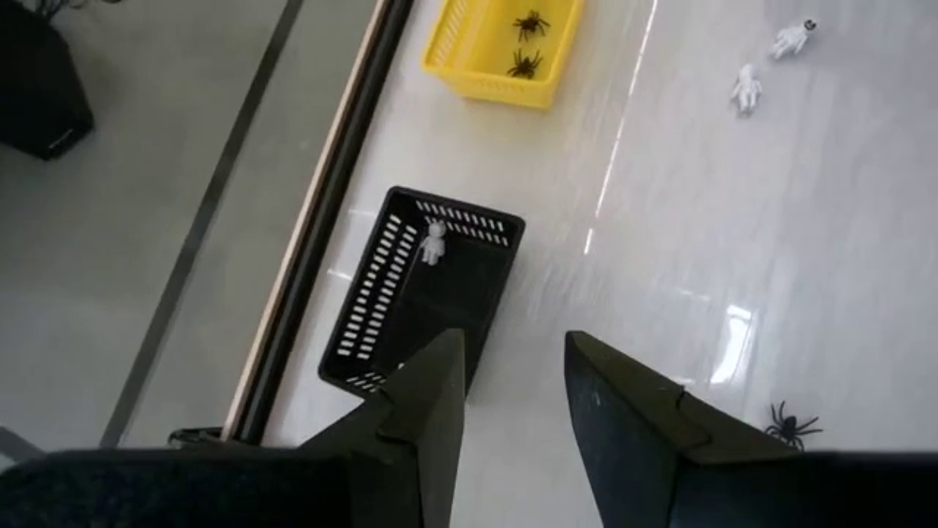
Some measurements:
[request] Need depth of the small black spider-like trinket at (x=529, y=24) from the camera. Give it in metres. Round it.
[reply] 0.43
[request] Please estimate how far the yellow basket at (x=474, y=44) lies ahead of the gripper tips along its pointing axis. Give it in metres. Round it.
[reply] 0.38
[request] In the wrist camera image, what side-to-side and up-down translation aligns the tool tip with the yellow basket at (x=474, y=44) (metres)? Round it. Use signs: + is right and up.
[reply] (-0.01, 0.10)
[request] Robot self-check: advance 0.2 m in gripper direction; still short of the black basket at (x=412, y=299)? Yes or no?
[reply] yes
[request] distance left right from fingers to the black basket at (x=412, y=299) (metres)? Round it. Positive means right.
[reply] -0.06
